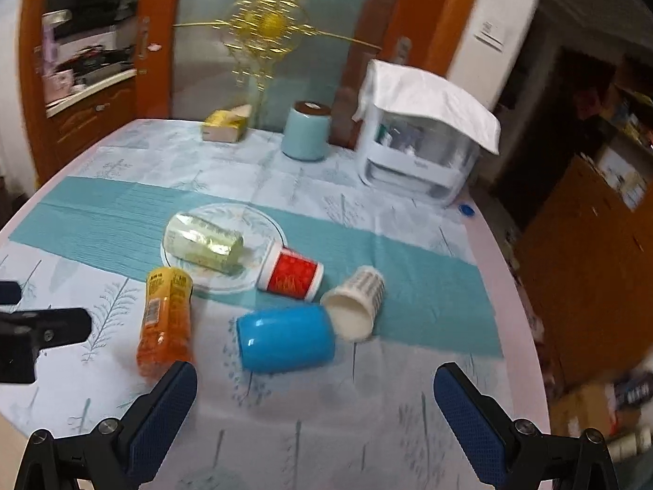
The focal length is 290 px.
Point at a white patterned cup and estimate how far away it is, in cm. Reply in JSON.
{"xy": [355, 308], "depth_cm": 36.9}
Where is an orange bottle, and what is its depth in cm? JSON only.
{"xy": [164, 320], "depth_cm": 28.2}
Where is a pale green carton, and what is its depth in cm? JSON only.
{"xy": [204, 243], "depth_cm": 37.5}
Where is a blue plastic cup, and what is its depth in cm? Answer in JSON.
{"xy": [286, 339], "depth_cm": 31.2}
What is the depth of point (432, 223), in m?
0.638
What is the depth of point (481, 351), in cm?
42.7
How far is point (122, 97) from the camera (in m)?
1.311
